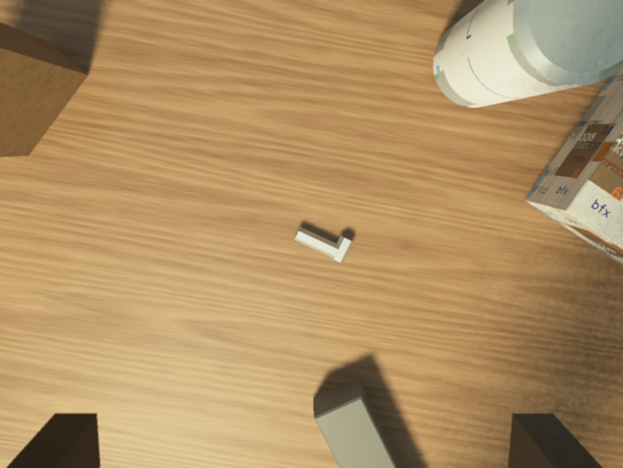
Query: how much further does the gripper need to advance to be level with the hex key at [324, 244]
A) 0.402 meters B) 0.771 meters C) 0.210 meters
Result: C
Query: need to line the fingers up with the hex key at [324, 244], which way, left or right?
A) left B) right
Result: B
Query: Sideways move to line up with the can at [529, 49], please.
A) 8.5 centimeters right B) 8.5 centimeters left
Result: A
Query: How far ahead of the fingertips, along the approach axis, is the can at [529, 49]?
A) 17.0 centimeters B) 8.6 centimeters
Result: B
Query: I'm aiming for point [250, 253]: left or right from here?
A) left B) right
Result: A
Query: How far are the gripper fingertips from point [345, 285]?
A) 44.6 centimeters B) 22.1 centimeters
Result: B
